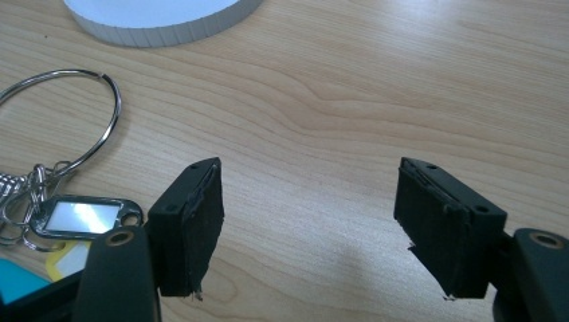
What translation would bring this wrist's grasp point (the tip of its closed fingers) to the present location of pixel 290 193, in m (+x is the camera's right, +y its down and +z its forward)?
(-0.005, 0.008, 0.037)

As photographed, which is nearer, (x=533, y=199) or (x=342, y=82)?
(x=533, y=199)

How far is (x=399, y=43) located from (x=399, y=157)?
0.094m

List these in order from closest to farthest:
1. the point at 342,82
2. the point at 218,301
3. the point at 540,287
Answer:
the point at 540,287 < the point at 218,301 < the point at 342,82

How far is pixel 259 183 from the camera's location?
0.153 m

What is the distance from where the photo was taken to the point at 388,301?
12.4cm

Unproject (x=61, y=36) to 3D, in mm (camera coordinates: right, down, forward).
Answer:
(-165, -93, 215)

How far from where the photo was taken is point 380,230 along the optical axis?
0.456ft

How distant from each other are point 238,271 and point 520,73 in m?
0.212

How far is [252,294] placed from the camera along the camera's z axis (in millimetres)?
126

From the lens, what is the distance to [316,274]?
0.130 m

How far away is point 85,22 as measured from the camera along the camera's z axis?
20.8 centimetres

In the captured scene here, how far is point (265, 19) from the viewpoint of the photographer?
219mm

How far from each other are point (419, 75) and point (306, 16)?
3.72 inches

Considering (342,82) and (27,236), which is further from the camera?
(342,82)

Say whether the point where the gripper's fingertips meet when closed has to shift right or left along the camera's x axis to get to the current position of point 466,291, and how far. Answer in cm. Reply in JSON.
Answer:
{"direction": "right", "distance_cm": 3.6}

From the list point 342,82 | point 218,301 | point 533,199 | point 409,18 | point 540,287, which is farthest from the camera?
point 409,18

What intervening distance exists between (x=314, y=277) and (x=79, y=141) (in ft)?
0.496

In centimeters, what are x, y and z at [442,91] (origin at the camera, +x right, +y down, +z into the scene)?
(9.9, -4.4, 18.1)

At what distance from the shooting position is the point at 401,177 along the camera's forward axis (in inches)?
3.74

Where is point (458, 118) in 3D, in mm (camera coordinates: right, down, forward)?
(103, -25, 171)

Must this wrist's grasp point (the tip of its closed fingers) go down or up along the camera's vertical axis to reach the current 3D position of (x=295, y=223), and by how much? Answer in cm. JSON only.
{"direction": "down", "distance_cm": 2.2}

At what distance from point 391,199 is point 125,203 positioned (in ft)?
0.435

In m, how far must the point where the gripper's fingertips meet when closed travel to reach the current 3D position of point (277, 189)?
0.040

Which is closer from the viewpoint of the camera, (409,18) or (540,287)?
(540,287)

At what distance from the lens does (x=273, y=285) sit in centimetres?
12.8

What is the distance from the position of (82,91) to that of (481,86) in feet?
0.836
